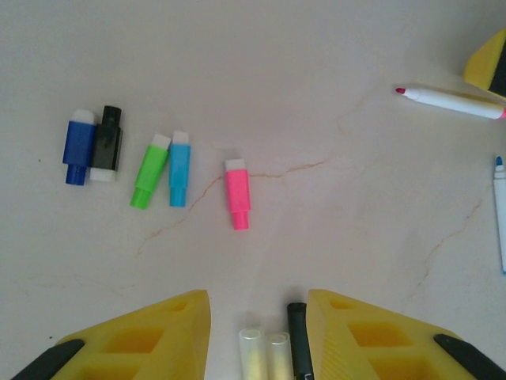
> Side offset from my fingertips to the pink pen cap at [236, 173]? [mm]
12mm to the left
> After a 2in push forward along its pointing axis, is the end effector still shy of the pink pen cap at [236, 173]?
yes
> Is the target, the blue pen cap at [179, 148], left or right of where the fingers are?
left
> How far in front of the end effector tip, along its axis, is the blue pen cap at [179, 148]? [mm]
95mm
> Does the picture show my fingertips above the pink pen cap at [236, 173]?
no
